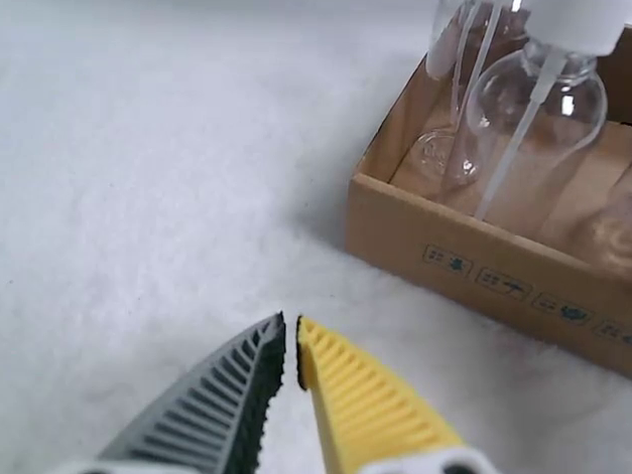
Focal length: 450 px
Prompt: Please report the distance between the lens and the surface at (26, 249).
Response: 27.3 cm

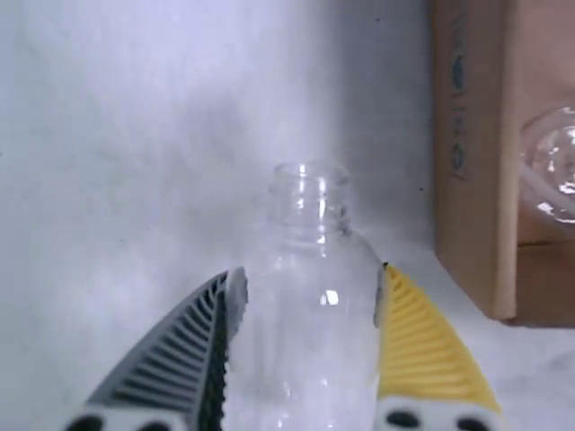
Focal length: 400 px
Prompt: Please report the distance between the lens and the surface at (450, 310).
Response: 15.6 cm

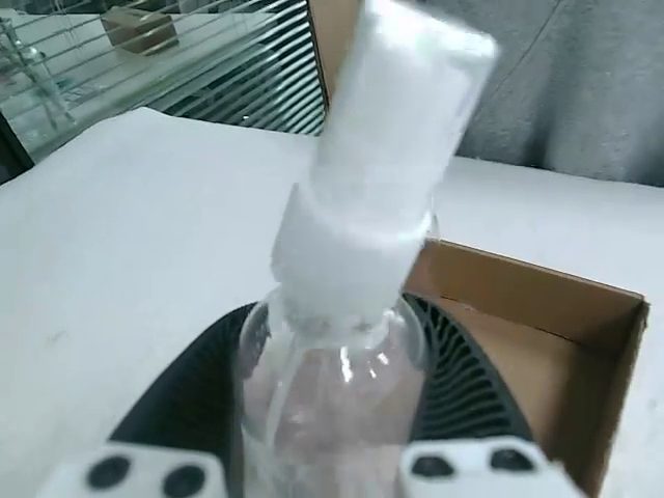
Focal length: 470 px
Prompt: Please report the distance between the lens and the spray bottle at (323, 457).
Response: 9.8 cm

